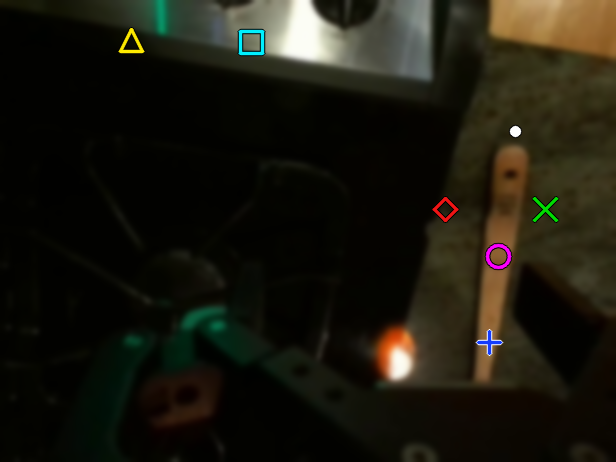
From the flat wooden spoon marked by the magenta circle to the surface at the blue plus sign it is 75mm.
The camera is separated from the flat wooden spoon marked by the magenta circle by 360mm.
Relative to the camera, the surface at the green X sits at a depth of 356mm.
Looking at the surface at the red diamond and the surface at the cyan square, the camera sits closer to the surface at the cyan square.
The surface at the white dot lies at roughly 340mm from the camera.
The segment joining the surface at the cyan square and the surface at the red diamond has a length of 183mm.
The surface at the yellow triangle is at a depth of 301mm.
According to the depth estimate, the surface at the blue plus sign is 384mm from the camera.
